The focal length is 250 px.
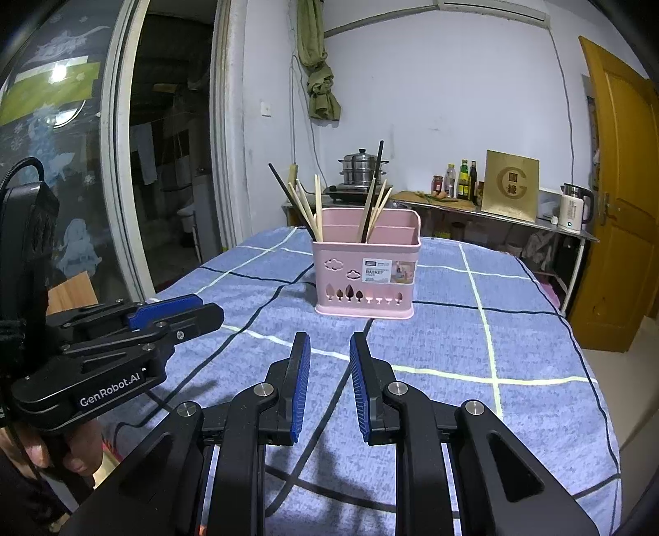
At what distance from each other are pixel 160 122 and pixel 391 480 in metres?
3.410

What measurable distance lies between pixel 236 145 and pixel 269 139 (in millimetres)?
217

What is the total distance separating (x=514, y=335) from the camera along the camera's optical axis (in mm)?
278

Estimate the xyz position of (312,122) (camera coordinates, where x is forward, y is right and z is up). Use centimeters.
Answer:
(157.2, -10.8, 110.0)

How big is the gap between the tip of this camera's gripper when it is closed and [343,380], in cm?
14.6

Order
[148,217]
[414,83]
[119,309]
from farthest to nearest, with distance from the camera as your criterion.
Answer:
1. [148,217]
2. [414,83]
3. [119,309]

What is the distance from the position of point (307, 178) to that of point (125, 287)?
129.3cm

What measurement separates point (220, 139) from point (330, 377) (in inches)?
53.36

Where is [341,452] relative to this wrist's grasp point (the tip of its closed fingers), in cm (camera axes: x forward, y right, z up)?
(4.7, 1.0, -11.1)

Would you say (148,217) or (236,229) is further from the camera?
(148,217)

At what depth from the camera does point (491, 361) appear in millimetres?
247

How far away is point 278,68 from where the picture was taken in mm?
1124

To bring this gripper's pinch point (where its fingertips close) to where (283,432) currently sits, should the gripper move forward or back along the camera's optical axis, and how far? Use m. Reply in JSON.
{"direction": "back", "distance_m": 0.066}

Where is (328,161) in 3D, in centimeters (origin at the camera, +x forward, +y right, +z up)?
(175.4, 0.7, 85.5)

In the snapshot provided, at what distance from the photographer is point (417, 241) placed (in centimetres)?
32.8

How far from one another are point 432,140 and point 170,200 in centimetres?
322.0

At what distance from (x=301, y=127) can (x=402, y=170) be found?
0.731 meters

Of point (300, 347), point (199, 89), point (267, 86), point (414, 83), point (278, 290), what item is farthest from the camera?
point (199, 89)

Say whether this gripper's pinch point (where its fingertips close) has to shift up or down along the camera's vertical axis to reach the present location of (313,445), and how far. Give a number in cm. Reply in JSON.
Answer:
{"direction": "down", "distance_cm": 10.9}

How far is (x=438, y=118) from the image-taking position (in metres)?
1.288

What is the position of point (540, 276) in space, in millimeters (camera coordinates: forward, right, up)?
(1167, 1320, 5)

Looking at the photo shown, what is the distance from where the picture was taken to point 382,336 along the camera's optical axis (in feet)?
1.042

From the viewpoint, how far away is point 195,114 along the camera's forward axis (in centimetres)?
219.8

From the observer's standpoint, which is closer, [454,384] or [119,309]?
[119,309]

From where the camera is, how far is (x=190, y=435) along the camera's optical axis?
54 mm

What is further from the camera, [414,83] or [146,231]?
[146,231]

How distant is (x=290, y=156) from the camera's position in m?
1.440
